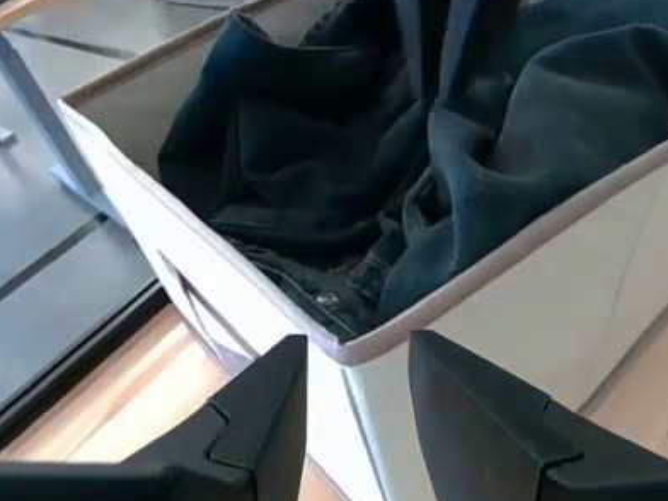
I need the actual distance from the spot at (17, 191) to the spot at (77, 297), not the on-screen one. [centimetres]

Somewhere around 85.2 centimetres.

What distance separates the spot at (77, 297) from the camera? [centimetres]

I'd say 168.6 centimetres.

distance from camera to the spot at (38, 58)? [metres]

Maybe 3.190 metres.

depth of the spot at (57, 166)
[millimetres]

Estimated at 2249 millimetres.

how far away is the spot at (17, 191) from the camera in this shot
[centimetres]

The spot at (17, 191) sits about 223.5 centimetres away.

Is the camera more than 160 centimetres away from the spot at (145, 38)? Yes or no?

yes

